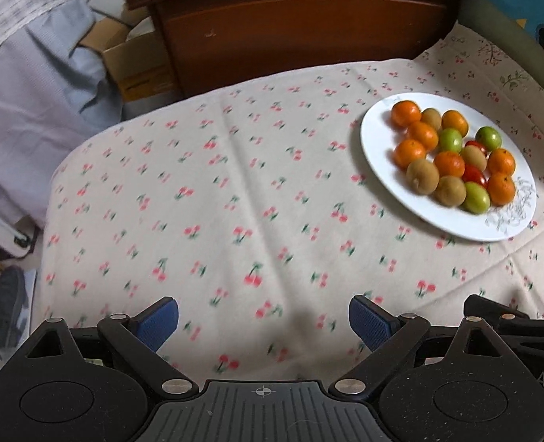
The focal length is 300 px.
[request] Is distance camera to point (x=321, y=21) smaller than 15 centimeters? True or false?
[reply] false
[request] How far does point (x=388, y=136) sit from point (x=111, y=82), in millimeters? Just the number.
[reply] 533
